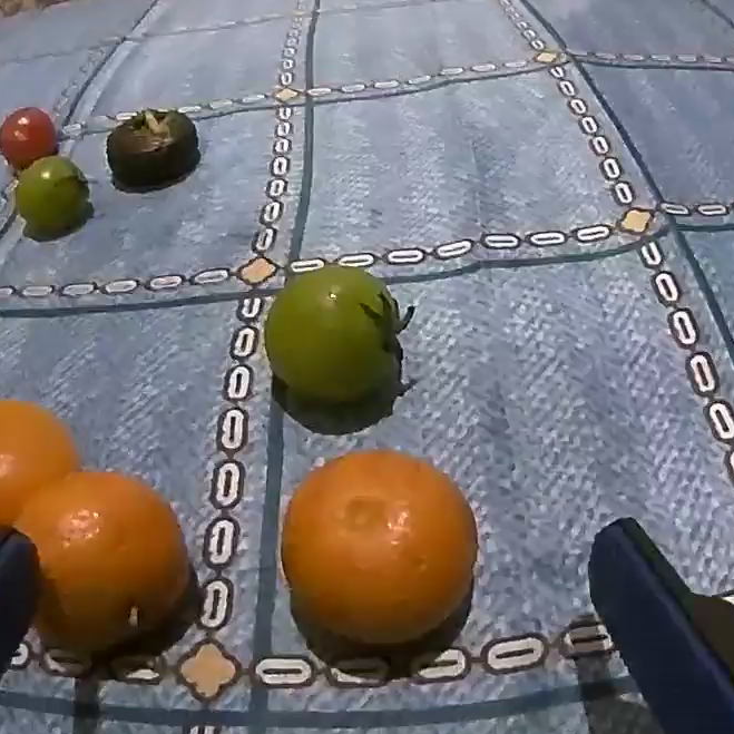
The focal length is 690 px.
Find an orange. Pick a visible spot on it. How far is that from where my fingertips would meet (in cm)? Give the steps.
Where the fingertips would meet: at (319, 524), depth ≈ 12.9 cm
Orange: at (378, 531), depth ≈ 11.7 cm
Ahead = object depth - fingertip depth = 11.7 - 12.9 = -1.2 cm
Right of the fingertips ≈ 1.0 cm
Down from the fingertips ≈ -0.2 cm
Total distance = sqrt(ahead^2 + right^2 + down^2) = sqrt((-1.2)^2 + 1.0^2 + (-0.2)^2) = 1.6 cm
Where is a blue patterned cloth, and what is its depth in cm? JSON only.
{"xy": [700, 290], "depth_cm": 17.8}
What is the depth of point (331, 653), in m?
0.129
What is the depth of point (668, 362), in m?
0.166
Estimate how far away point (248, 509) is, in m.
0.157
